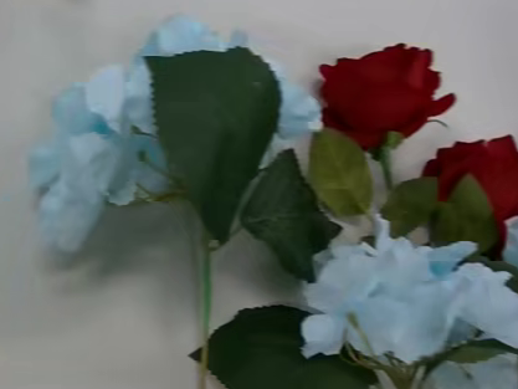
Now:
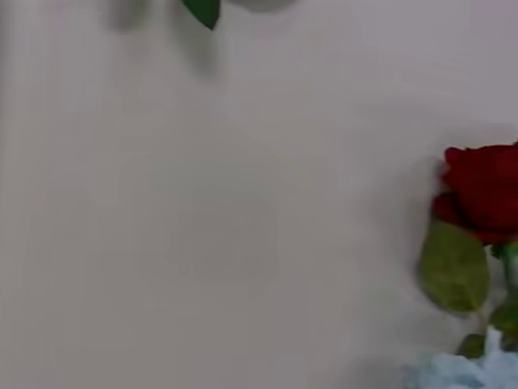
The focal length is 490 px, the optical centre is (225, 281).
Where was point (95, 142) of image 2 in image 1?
out of view
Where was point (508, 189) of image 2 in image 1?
[378, 91]
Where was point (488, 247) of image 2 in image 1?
[368, 153]
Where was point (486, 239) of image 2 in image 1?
[365, 142]
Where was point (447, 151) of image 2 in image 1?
[321, 67]
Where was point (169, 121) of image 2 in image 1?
[42, 43]
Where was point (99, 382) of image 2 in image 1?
[4, 318]
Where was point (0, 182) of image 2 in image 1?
out of view
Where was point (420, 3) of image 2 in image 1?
out of view
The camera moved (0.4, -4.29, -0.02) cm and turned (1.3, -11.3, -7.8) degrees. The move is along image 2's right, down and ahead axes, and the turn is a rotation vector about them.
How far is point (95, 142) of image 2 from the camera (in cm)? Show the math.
Same point in image 1: out of view, so can't triangulate
Depth ~ 28.4 cm
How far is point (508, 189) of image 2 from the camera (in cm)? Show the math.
Same point in image 1: (378, 91)
Lens distortion: small
Corrected for the turn = (378, 91) rotated by (-1.3, 11.3, 7.8) degrees = (517, 118)
Shift in y = 118 - 189 = -71 px
Pixels from centre = 118 - 281 = -163 px
Depth = (focal length * move down - pixels from centre * move ahead) / shift = (490 * (-4.29) - (-163) * (-0.02)) / (-71) = (-2102.1 - 3.26) / (-71) = -2105.36 / (-71) = 29.7 cm
